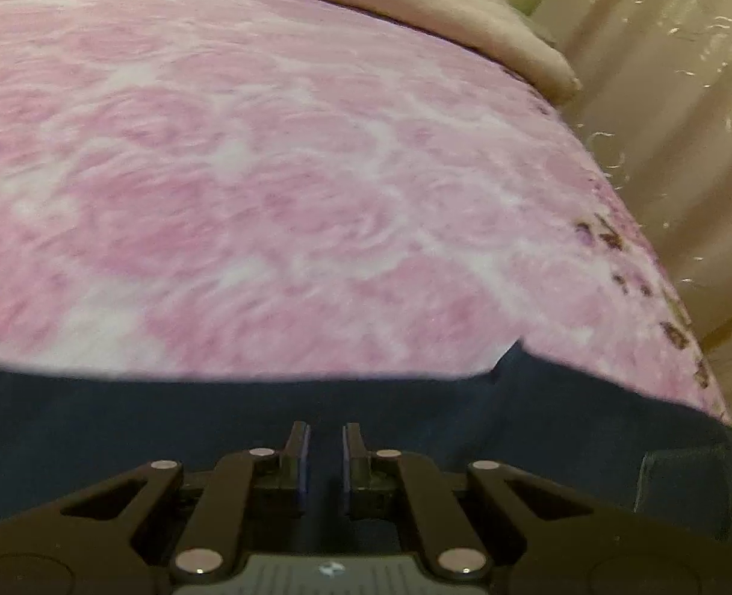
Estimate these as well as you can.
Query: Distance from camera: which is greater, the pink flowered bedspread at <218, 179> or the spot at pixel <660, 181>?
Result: The spot at pixel <660, 181>
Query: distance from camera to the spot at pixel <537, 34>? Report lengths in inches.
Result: 57.4 inches
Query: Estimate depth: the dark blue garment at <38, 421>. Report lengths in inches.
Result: 6.4 inches
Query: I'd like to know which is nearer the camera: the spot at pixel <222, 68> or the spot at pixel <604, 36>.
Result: The spot at pixel <222, 68>
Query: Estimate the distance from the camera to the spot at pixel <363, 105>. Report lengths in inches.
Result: 18.8 inches
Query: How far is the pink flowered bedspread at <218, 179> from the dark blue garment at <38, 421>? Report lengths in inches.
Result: 8.6 inches
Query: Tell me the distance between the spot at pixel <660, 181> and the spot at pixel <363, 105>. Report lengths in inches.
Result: 41.8 inches
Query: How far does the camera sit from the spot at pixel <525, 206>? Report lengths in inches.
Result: 18.6 inches
